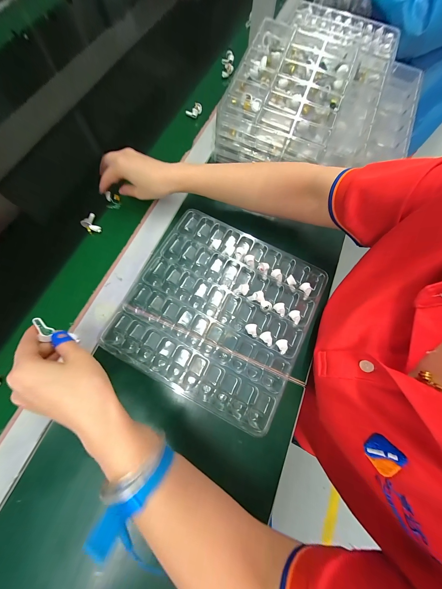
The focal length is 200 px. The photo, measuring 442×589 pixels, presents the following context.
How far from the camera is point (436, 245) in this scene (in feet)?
0.582

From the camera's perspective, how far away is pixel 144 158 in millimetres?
305

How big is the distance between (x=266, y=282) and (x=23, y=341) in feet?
0.983

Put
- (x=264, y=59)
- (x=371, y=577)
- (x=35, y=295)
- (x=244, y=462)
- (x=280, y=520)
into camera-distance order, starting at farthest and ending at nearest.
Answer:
(x=280, y=520), (x=35, y=295), (x=264, y=59), (x=244, y=462), (x=371, y=577)

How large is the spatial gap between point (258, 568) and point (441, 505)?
0.494ft

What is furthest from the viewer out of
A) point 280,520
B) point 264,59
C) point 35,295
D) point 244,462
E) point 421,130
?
point 421,130

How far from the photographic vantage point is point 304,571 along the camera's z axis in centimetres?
14.4

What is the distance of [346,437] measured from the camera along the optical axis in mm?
195

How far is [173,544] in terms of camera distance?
0.516 feet

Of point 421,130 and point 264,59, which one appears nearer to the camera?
point 264,59

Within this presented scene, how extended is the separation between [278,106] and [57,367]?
18.88 inches

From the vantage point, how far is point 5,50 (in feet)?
2.064

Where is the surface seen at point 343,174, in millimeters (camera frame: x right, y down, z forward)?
(147, -146, 240)

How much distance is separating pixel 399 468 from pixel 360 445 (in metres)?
0.032

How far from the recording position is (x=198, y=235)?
331 millimetres

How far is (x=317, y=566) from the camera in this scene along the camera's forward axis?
145 millimetres

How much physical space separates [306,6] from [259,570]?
1.024 meters

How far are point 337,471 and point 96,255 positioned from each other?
0.577 m

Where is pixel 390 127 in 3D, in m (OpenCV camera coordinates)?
(0.285, -0.283, 0.336)

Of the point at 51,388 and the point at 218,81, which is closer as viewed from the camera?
the point at 51,388

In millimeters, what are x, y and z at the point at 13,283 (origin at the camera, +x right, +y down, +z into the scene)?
(-435, -25, 405)

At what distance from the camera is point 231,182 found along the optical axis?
293 mm

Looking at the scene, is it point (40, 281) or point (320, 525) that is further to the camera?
point (320, 525)
